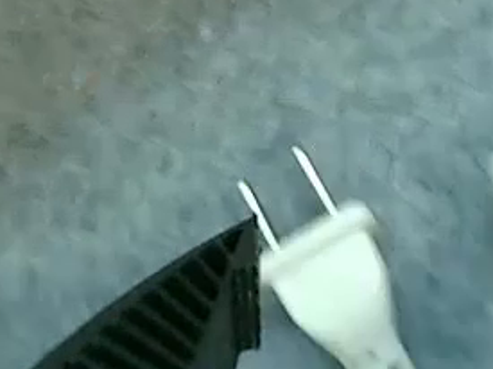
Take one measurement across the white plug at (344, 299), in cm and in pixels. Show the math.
Actual size ≈ 1.8 cm
Edge pixels: (291, 316), (389, 286)
Size in the image = √((389 - 291)² + (316 - 286)²) = 102 px
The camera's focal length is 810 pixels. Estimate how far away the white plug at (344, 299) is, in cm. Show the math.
Depth = focal length · actual size / size in the image = 810 · 1.8 / 102 = 14.3 cm
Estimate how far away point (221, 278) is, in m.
0.12
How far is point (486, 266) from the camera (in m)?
0.15
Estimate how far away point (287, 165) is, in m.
0.16
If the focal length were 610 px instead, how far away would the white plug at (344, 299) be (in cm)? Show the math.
Depth = focal length · actual size / size in the image = 610 · 1.8 / 102 = 10.8 cm
